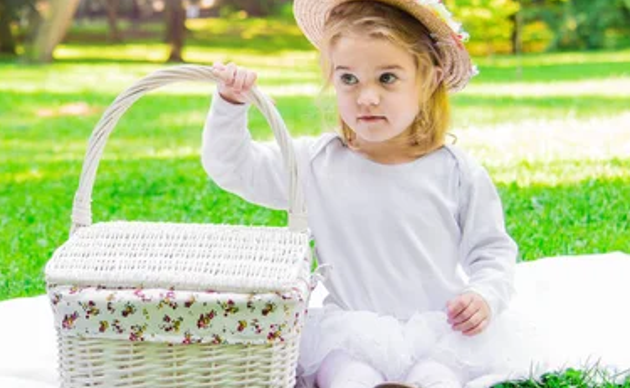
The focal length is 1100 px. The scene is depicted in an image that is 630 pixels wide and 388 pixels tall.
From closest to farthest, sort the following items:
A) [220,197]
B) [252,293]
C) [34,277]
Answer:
[252,293], [34,277], [220,197]

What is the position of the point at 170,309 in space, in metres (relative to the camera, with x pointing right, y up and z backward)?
(-0.35, -0.28, -2.68)

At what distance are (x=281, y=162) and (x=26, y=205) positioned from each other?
123 inches

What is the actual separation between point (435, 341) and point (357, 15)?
0.96 m

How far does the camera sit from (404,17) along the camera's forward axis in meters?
3.24

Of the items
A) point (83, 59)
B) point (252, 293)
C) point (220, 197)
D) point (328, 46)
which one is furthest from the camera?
point (83, 59)

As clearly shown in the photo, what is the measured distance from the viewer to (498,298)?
313 cm

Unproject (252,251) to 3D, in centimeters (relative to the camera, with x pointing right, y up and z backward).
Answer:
(-16, -15, -286)

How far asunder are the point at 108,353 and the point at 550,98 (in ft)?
31.4

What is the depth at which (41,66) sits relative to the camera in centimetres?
1943

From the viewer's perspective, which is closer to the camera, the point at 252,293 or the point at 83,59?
the point at 252,293

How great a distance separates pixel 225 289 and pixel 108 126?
0.67m

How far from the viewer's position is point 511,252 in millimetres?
3269

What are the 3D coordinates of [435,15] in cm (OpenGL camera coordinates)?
(34, 51, -316)

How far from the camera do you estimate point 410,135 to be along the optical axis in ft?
11.0

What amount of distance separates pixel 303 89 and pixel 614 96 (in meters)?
4.11

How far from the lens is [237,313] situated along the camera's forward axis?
8.82 ft

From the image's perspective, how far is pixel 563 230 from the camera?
523cm

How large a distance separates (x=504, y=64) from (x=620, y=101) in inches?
295

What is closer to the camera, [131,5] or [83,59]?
[83,59]

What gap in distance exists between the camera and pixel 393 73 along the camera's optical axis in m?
3.15

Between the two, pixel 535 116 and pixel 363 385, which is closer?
pixel 363 385

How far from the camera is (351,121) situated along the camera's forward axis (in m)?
3.18
